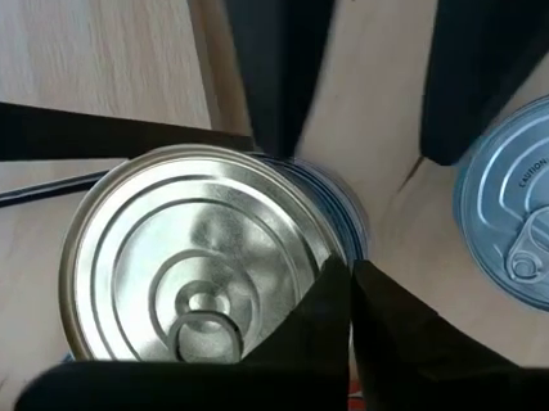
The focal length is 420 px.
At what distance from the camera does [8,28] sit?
192mm

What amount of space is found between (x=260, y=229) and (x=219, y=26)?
139 mm

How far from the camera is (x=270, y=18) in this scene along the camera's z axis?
6.7 cm

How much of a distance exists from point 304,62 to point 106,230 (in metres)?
0.081

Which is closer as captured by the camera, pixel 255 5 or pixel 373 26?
pixel 255 5

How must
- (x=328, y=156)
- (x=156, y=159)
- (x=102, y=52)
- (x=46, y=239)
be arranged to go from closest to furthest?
(x=156, y=159)
(x=102, y=52)
(x=328, y=156)
(x=46, y=239)

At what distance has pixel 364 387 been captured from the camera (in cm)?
8.0

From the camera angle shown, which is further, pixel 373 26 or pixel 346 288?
pixel 373 26

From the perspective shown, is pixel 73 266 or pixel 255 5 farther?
pixel 73 266

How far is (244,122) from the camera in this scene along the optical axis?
21.4 cm

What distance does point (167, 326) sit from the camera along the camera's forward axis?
0.401 ft

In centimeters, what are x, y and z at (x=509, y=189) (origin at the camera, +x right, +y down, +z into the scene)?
(9.2, -0.6, 15.6)

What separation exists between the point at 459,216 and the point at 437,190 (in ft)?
0.084

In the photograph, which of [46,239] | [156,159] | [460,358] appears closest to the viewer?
[460,358]

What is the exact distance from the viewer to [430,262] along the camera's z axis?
197 millimetres

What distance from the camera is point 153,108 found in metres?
0.178

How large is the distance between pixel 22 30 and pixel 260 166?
0.151 m

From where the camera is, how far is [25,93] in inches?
7.62

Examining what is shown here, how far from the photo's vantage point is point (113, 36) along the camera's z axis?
17.9 cm

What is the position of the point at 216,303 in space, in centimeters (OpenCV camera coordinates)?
(-1.6, 2.8, 11.7)

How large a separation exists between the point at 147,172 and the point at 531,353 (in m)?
0.190

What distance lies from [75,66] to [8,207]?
4.79 inches

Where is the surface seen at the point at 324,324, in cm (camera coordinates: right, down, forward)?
(0.8, 2.0, 6.9)
